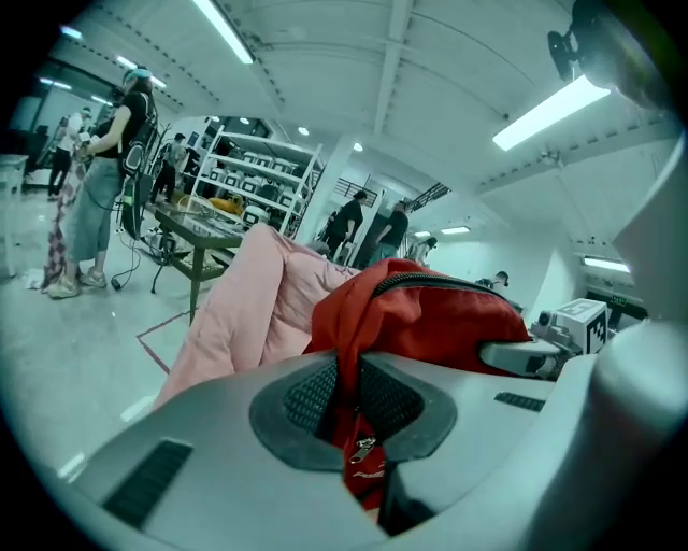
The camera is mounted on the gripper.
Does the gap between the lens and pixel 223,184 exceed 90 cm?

Yes

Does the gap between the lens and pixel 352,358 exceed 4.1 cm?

Yes

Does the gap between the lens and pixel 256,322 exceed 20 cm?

Yes

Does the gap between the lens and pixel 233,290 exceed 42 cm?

No

